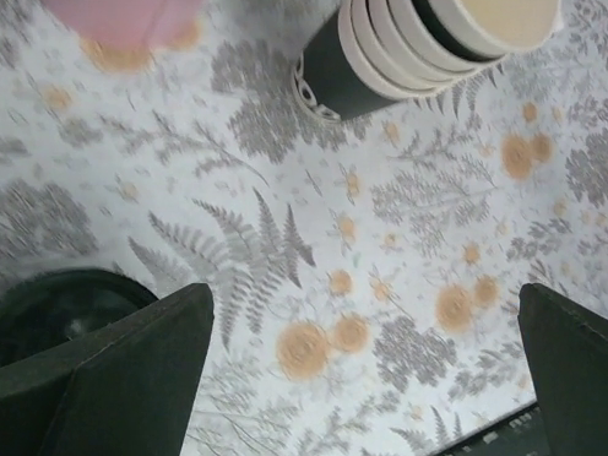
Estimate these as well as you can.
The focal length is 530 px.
What's the z-distance of point (202, 98) from the camera? Tell me briefly. Looking through the camera, point (202, 98) is about 36.9 centimeters away.
Which is closer to where the photo was taken from, point (147, 280) or point (299, 50)? Tell me briefly. Looking at point (147, 280) and point (299, 50), what sits nearer the lens is point (147, 280).
What distance separates point (325, 204) from the camera? Tell me briefly. From the viewpoint of this photo, point (325, 204) is 40.3 centimeters away.
